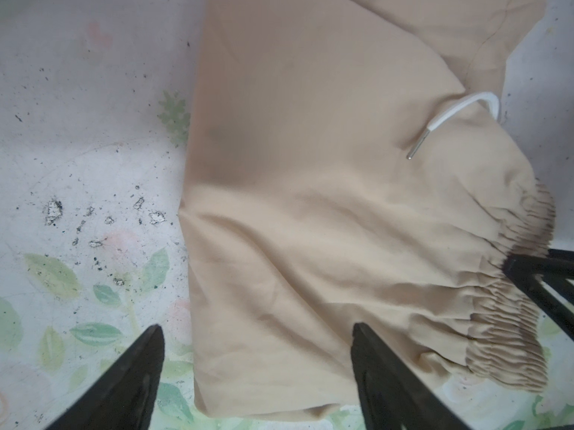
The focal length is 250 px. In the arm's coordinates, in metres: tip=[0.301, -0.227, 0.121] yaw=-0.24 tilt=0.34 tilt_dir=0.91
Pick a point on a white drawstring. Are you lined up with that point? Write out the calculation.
White drawstring: pixel (486, 97)
Spot straight below the gripper: (242, 264)
Gap right in the image ≈ 0.150 m
Gap up in the image ≈ 0.097 m
Image right, in the arm's axes = (cos(yaw), sin(yaw)) = (cos(-0.24), sin(-0.24)) = (0.971, -0.238)
Image up, in the arm's axes = (-sin(yaw), cos(yaw)) = (0.238, 0.971)
Move = gap right × image right + gap up × image up = 0.150 × (0.971, -0.238) + 0.097 × (0.238, 0.971) = (0.169, 0.058) m
Target = tip + move = (0.301, -0.227) + (0.169, 0.058) = (0.470, -0.169) m
Length of the move = √(0.169² + 0.058²) = 0.179 m
Lined up (within 0.02 m)? 0.179 ≥ 0.02, so no
